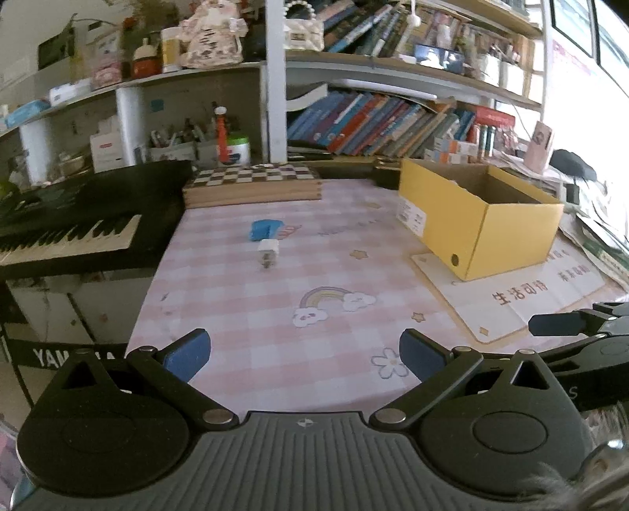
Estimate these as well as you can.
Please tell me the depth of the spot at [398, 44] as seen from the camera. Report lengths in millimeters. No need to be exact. 632 mm
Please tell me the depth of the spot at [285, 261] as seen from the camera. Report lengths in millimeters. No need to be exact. 411 mm
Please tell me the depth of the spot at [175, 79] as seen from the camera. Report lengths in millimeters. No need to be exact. 731 mm
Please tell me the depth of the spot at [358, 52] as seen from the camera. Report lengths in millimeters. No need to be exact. 650 mm
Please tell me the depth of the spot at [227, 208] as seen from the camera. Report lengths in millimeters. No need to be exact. 571 mm
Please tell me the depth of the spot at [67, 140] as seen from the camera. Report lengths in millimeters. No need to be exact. 755 mm
